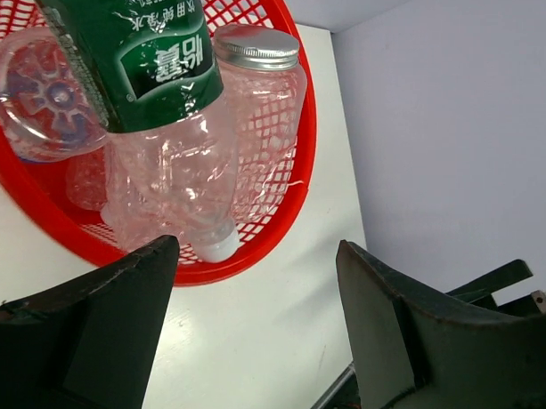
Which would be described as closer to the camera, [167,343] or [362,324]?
[362,324]

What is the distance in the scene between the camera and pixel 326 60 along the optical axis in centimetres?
73.3

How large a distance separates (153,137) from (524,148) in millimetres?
669

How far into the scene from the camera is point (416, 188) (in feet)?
2.456

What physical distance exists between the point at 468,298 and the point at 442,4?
537 millimetres

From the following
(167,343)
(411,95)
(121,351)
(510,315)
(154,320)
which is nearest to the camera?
(121,351)

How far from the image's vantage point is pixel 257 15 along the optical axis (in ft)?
0.933

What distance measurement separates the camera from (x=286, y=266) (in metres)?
0.606

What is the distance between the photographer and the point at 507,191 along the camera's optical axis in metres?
0.641

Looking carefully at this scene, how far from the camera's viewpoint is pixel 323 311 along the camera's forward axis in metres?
0.680

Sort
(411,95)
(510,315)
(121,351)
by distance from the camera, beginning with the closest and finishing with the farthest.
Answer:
(121,351), (510,315), (411,95)

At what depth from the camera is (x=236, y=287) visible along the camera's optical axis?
0.522m

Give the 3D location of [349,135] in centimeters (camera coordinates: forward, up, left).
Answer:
(81.7, 16.1, -17.8)

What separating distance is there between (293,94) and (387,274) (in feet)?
0.494

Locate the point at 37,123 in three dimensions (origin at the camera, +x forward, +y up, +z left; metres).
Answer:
(0.172, 0.041, 0.117)

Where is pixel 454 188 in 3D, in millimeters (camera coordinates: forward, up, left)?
(699, 31, -363)

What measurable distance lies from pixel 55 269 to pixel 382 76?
68.1cm

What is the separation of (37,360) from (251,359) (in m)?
0.523

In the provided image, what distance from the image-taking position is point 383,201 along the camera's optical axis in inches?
31.63

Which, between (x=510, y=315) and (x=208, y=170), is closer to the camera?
(x=208, y=170)

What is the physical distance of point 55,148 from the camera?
180mm

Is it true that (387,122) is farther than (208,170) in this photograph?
Yes

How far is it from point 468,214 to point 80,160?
2.236 feet
